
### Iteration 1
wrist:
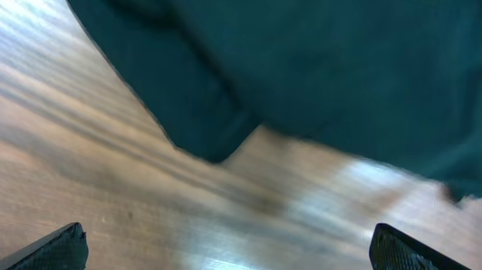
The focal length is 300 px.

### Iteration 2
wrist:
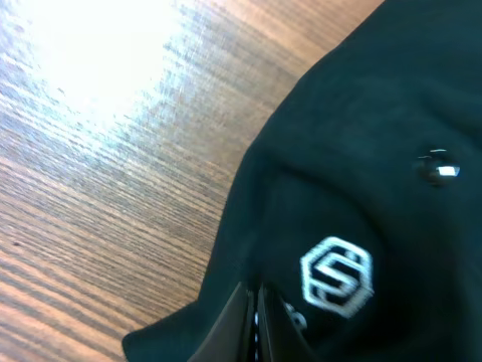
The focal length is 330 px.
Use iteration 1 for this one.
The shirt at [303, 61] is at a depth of 24 cm.
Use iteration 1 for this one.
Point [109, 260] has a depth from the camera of 23 cm.
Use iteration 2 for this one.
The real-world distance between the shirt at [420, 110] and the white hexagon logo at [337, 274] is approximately 7 cm.
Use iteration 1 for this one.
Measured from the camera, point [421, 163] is 31 cm away.
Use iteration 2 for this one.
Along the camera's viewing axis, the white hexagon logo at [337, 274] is 12 cm out.
